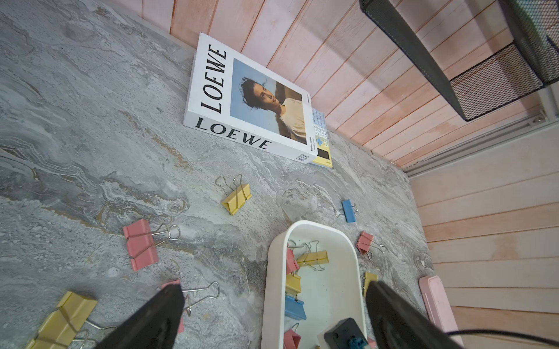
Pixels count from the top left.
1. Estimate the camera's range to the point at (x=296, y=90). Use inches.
18.1
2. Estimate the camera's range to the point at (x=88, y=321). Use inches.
7.7
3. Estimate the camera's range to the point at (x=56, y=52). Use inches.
10.3
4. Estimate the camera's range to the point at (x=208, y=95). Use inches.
12.6
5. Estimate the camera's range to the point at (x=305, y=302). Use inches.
13.0
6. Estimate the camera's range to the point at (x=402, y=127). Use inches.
24.0
